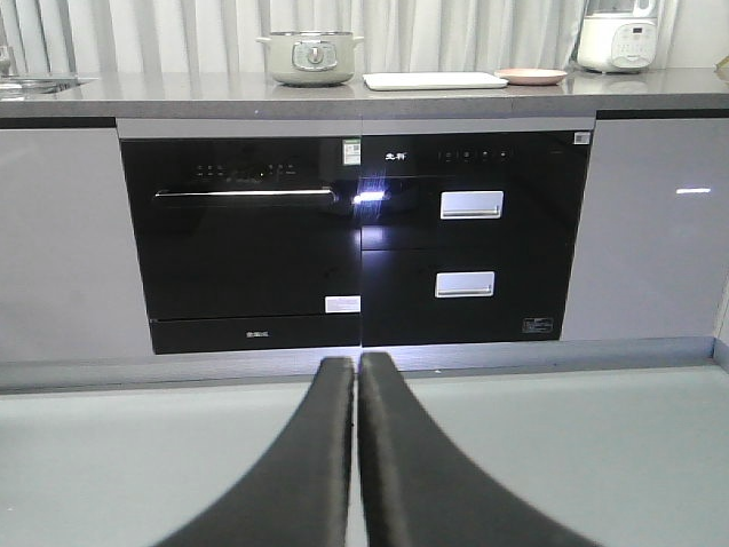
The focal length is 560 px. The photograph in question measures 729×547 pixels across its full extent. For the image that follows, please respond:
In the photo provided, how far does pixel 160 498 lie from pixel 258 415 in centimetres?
33.5

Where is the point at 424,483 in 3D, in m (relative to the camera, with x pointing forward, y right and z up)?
(0.072, 0.007, -0.026)

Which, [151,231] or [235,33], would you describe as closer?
[151,231]

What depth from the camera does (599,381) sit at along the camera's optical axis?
5.580ft

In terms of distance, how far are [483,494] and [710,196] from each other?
5.700 feet

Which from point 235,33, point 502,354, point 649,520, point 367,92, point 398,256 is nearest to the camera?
point 649,520

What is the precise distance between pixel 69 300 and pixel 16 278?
138 millimetres

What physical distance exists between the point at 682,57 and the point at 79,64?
205.2cm

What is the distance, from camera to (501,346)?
1.71 m

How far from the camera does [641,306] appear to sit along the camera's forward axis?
5.506ft

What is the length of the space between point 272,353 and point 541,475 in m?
0.78

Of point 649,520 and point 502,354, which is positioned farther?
point 502,354

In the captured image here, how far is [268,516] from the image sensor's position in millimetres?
65

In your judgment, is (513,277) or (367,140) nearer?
(367,140)

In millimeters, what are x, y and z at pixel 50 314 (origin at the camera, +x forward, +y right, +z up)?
(1523, -846, -109)

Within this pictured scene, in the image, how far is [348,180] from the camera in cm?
143.6

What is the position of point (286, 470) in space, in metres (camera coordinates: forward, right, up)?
(0.076, -0.010, -0.026)

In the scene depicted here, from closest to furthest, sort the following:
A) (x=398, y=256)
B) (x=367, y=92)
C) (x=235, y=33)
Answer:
(x=367, y=92), (x=398, y=256), (x=235, y=33)

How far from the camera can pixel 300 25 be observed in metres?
1.85

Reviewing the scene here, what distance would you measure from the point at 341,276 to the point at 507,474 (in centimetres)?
63.8

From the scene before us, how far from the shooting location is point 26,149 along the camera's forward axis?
132.4 cm

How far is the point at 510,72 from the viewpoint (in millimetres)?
1643

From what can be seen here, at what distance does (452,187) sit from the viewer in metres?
1.47
